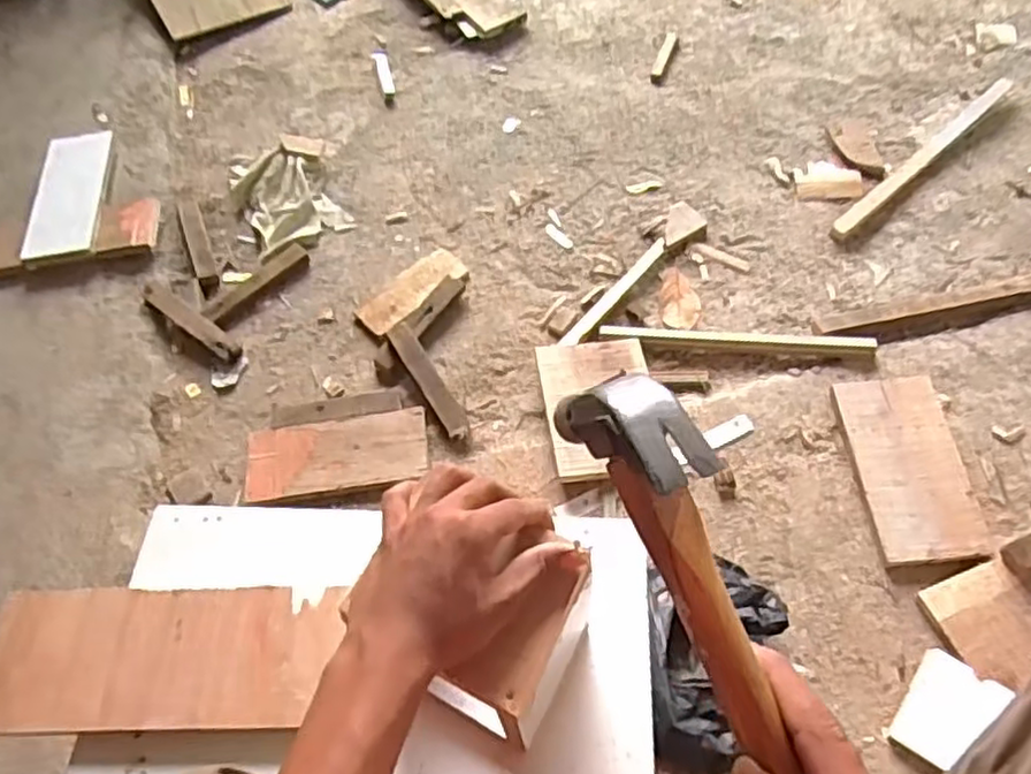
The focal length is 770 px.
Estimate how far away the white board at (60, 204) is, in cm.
117.2
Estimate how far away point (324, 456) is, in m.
0.95
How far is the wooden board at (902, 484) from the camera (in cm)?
90.4
